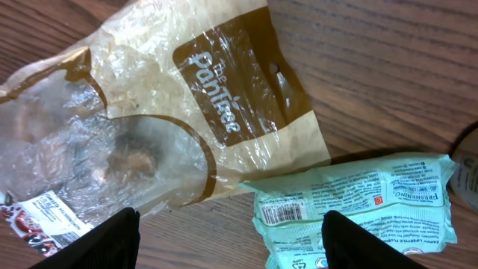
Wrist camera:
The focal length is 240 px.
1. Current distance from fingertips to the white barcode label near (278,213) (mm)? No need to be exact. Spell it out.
sixty-eight millimetres
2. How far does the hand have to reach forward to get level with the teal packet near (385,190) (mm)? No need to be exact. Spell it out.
forty-four millimetres
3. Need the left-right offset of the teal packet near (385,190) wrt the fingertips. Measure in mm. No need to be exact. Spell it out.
eighty-seven millimetres to the right
